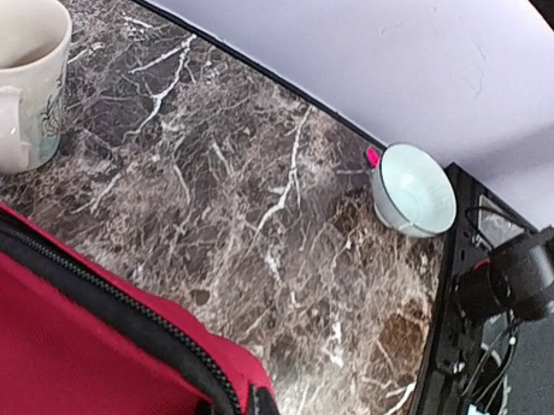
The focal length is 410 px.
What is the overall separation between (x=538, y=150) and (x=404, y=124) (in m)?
0.211

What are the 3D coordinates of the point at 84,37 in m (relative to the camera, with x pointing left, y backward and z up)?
(0.221, -0.417, 0.198)

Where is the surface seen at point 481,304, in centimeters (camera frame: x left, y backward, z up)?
(-23.0, -41.9, -11.0)

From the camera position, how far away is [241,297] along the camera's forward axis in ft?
1.174

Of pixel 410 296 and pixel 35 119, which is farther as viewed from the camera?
pixel 410 296

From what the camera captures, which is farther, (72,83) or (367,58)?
(367,58)

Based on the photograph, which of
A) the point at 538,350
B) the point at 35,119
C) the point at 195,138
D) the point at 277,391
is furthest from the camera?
the point at 538,350

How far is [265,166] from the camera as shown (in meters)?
0.436

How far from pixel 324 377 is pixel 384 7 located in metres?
0.419

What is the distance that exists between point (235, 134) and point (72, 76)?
0.189 meters

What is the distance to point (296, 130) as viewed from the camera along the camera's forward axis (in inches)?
18.93

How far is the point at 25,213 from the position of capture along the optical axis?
0.305 meters

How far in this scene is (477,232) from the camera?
1.746 feet

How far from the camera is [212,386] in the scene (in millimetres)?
83

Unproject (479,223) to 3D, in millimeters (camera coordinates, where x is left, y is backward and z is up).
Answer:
(-291, -546, -25)

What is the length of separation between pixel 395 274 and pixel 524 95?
29.6cm

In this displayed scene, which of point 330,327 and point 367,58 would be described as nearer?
point 330,327

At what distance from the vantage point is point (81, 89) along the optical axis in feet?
1.258

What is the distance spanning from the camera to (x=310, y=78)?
22.60 inches

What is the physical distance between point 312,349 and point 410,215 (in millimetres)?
186

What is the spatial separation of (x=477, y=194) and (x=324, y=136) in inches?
10.71

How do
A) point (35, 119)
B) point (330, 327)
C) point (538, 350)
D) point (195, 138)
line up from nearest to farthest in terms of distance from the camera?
point (35, 119), point (330, 327), point (195, 138), point (538, 350)

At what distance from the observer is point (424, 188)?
0.467m
